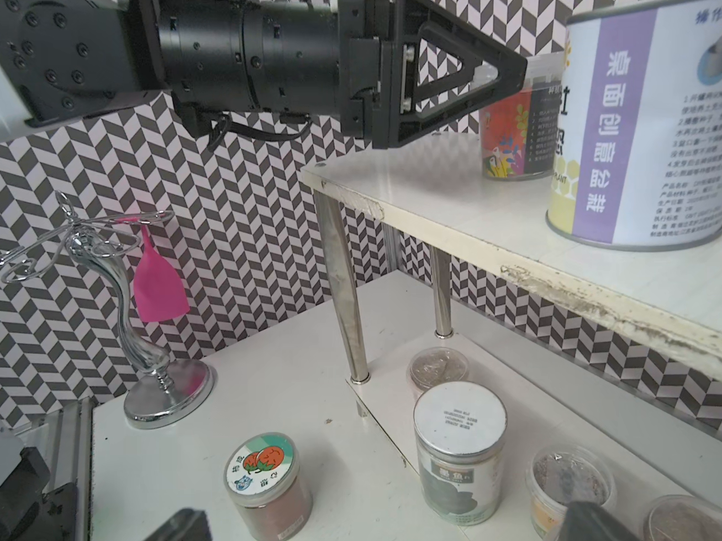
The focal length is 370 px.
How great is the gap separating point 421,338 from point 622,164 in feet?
1.52

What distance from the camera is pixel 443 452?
29.7 cm

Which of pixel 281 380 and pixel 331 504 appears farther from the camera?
pixel 281 380

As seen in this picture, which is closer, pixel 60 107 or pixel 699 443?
pixel 60 107

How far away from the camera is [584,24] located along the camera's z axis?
0.15 meters

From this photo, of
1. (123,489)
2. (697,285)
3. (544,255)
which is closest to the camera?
(697,285)

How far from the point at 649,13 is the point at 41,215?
29.10 inches

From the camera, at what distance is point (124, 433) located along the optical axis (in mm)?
583

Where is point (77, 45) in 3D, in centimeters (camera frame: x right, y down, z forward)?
(-15.6, -11.4, 21.7)

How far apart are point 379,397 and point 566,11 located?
1.652ft

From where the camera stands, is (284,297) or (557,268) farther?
(284,297)

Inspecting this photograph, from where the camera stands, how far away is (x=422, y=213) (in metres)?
0.23

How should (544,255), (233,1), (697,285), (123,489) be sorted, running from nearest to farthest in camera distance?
(697,285)
(544,255)
(233,1)
(123,489)

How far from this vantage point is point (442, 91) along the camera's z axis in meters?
0.23

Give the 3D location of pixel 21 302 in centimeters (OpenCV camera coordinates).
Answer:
(-53.9, 5.1, 59.1)

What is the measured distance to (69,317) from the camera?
62.8 cm

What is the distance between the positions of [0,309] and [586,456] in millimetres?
815

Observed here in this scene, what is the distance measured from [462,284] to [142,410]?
2.069 feet

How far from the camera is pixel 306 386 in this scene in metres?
0.62

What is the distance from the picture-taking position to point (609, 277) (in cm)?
14.3

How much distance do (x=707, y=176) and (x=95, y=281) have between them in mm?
768

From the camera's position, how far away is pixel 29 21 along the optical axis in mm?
214

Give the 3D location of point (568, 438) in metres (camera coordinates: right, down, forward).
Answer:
(0.236, 0.178, 0.401)
